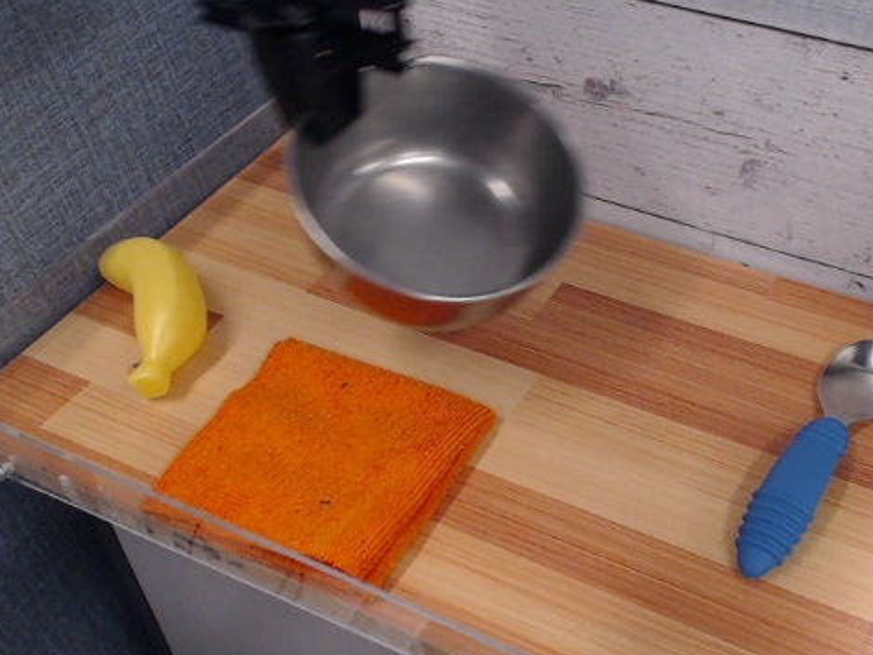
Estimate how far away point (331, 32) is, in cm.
41.7
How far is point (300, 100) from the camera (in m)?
0.45
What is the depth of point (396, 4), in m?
0.40
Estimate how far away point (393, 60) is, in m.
0.41
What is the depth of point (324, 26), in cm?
41.5
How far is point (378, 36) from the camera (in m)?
0.41
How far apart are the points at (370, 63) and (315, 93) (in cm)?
2.8
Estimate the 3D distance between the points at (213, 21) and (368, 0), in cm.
8.9
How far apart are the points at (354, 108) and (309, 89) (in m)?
0.03
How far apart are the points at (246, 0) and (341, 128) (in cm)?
6.0
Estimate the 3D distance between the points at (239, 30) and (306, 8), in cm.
3.0
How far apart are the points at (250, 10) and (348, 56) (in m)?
0.04
